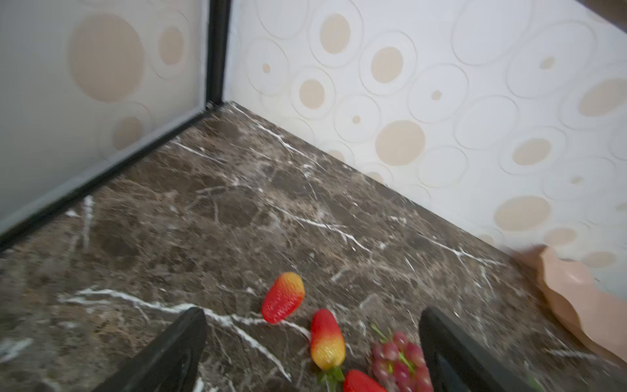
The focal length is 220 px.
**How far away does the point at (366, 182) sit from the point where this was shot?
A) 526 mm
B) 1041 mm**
A

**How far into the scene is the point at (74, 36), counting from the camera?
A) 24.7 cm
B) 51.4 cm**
A

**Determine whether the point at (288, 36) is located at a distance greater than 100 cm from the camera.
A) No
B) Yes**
A

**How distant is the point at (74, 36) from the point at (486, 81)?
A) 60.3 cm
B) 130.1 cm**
A

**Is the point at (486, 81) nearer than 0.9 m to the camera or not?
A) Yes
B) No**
A

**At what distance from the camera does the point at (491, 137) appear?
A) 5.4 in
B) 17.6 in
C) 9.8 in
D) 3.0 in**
B

